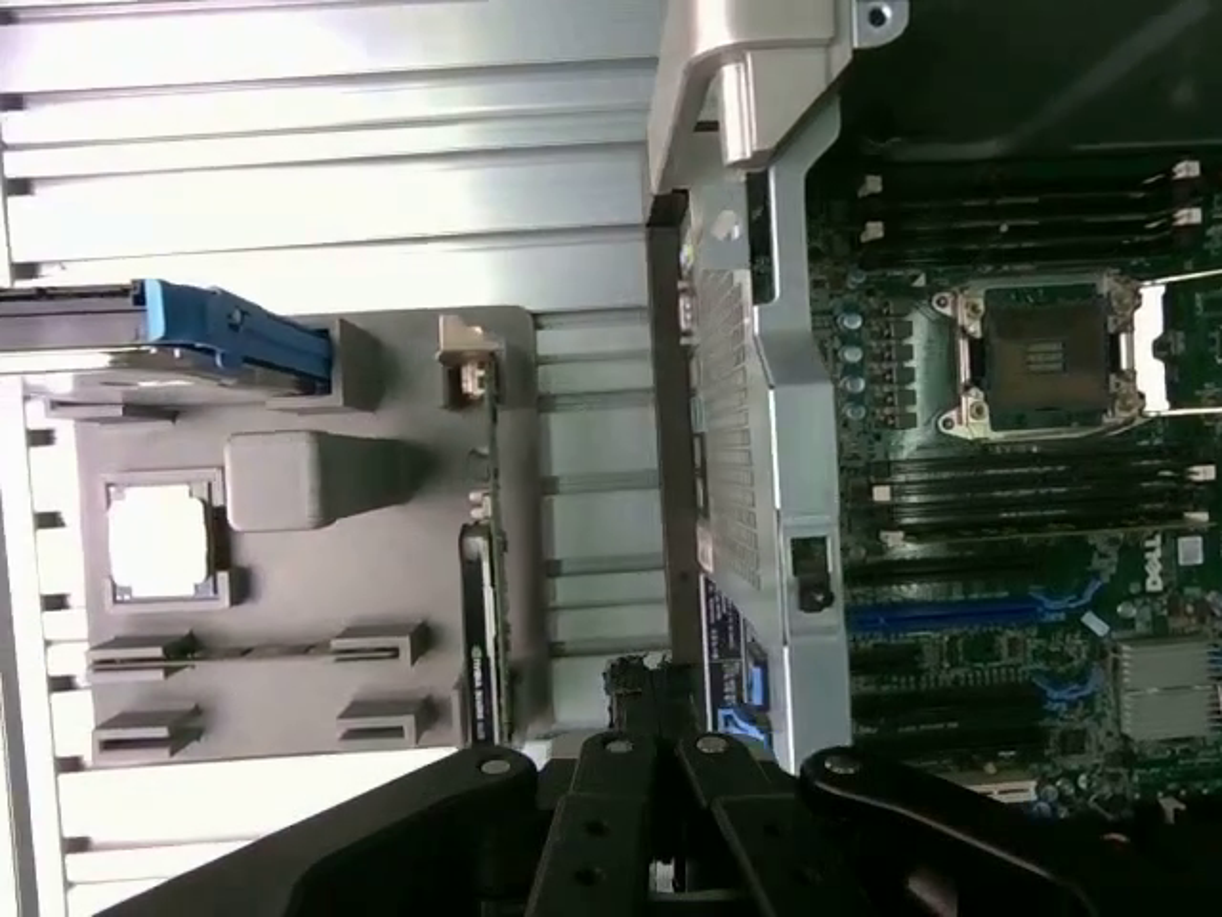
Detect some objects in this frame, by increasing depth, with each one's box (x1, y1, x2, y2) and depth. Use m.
- silver computer case: [649, 0, 909, 768]; 0.201 m
- silver CPU chip: [101, 470, 231, 611]; 0.343 m
- green motherboard: [808, 151, 1222, 818]; 0.348 m

